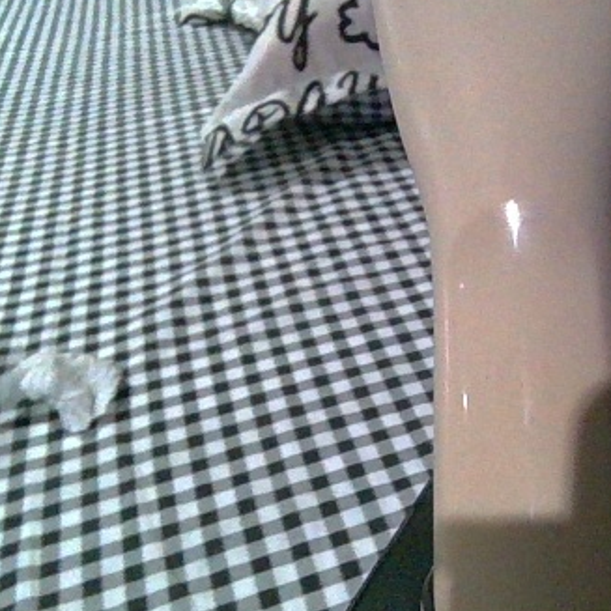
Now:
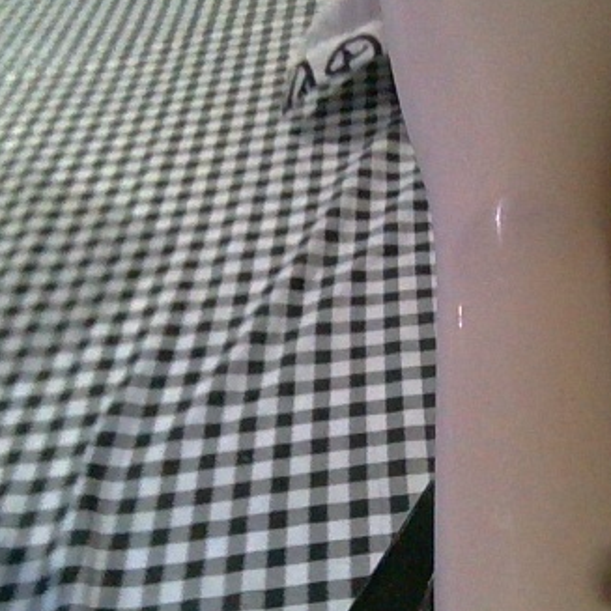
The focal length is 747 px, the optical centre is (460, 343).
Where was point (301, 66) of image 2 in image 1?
[219, 129]
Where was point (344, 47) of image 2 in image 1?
[257, 111]
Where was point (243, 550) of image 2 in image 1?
[276, 456]
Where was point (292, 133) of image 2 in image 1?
[210, 189]
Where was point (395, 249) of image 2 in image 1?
[332, 249]
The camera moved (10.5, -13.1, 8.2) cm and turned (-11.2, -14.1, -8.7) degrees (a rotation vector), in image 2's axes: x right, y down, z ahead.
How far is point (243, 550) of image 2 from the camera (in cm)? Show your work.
Match in image 1: (276, 456)
Lens distortion: small
Corrected for the turn = (276, 456) rotated by (11.2, 14.1, 8.7) degrees = (461, 293)
Shift in y = 293 - 550 = -257 px
Pixels from centre = 293 - 343 = -50 px
Depth = (focal length * move down - pixels from centre * move ahead) / shift = (747 * (-13.1) - (-50) * 8.2) / (-257) = (-9785.7 - (-410)) / (-257) = -9375.7 / (-257) = 36.5 cm
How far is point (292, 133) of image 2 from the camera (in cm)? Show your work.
Match in image 1: (210, 189)
Lens distortion: small
Corrected for the turn = (210, 189) rotated by (11.2, 14.1, 8.7) degrees = (430, 16)
Shift in x = 430 - 292 = 138 px
Pixels from centre = 430 - 460 = -30 px
Depth = (focal length * move right - pixels from centre * move ahead) / shift = (747 * 10.5 - (-30) * 8.2) / 138 = (7843.5 - (-246)) / 138 = 8089.5 / 138 = 58.6 cm
